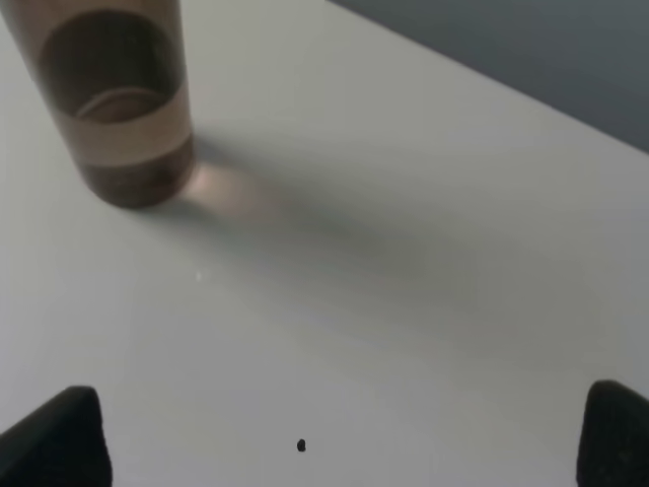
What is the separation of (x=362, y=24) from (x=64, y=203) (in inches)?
9.68

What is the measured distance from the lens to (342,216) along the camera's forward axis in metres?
0.38

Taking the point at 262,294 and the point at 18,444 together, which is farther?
the point at 262,294

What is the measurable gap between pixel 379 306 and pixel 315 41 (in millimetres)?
202

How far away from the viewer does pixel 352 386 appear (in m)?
0.33

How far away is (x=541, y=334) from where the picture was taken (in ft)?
1.19

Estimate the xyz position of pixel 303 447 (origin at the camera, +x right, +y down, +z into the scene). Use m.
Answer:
(-0.012, 0.102, 0.312)

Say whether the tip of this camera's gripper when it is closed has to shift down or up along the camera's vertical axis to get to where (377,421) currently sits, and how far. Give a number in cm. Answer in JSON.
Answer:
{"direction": "down", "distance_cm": 6.3}

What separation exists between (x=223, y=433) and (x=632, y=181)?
32.0cm

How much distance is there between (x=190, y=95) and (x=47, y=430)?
1.069ft

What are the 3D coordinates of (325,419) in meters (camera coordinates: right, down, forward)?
(-0.001, 0.090, 0.320)

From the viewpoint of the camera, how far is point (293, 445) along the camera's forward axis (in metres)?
0.31

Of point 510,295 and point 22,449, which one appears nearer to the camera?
point 22,449

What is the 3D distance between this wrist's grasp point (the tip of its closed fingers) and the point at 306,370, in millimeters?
213

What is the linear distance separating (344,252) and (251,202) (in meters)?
0.06

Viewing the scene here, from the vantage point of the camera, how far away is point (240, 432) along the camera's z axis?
12.18 inches

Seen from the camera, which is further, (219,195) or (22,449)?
(219,195)

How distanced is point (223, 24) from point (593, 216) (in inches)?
11.07

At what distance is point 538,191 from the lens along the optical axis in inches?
16.27

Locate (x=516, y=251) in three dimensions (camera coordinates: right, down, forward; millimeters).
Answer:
(119, 4, 388)

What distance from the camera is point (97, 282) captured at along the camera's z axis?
1.087 feet

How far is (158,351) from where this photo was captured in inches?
12.61

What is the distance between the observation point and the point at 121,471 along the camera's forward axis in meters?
0.29

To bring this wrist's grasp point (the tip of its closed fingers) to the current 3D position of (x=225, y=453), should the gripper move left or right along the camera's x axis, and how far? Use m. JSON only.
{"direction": "left", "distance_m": 0.052}

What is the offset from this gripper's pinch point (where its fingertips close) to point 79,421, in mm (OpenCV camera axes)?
(-44, 0, -14)
